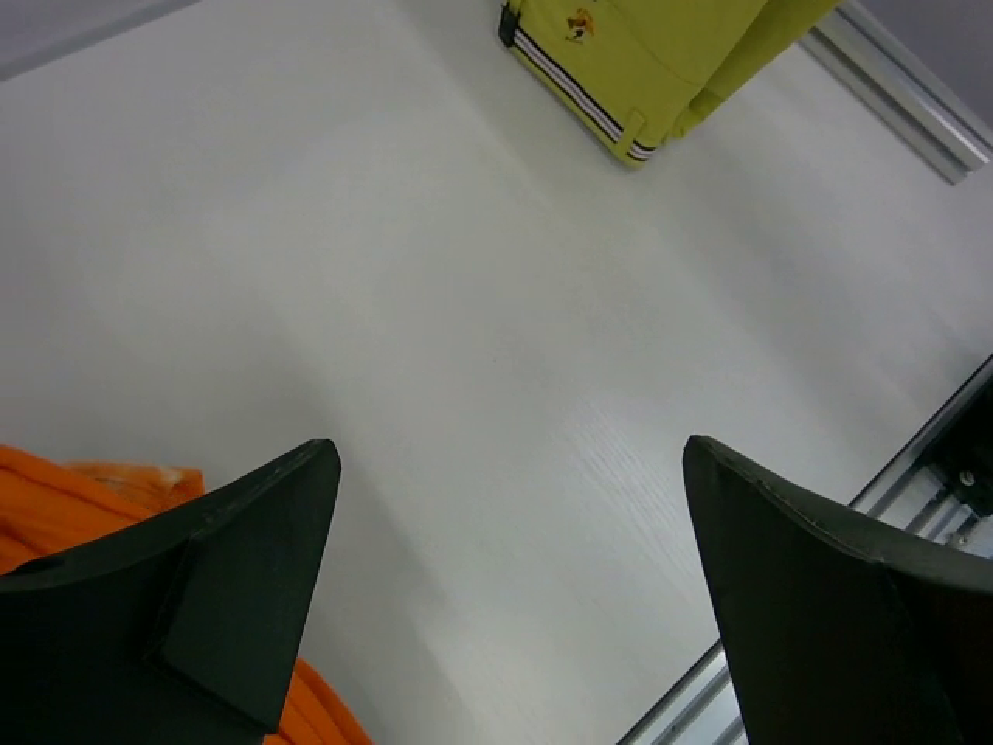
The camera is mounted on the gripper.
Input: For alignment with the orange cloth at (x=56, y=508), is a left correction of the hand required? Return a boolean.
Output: true
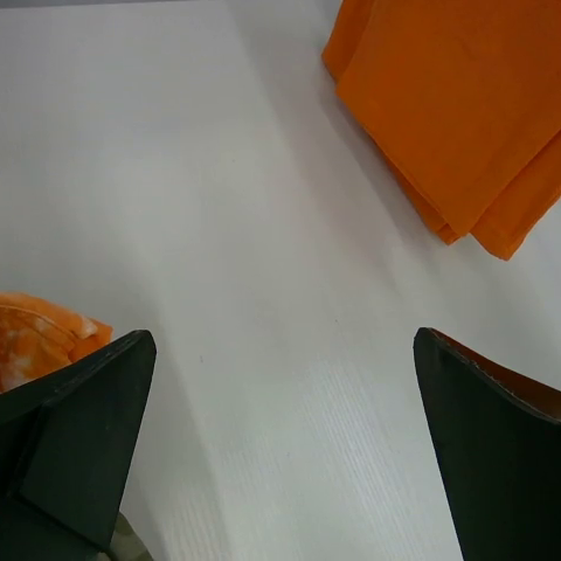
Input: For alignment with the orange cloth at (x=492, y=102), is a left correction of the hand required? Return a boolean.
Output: false
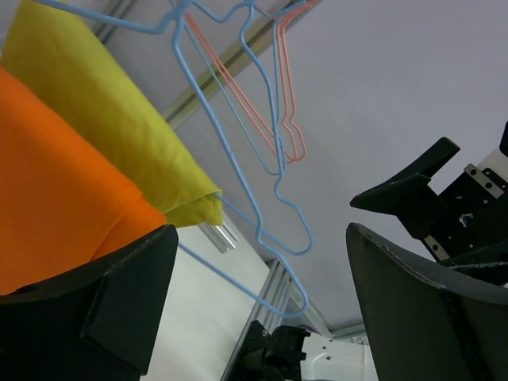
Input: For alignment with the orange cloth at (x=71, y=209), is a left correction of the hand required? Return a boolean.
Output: true
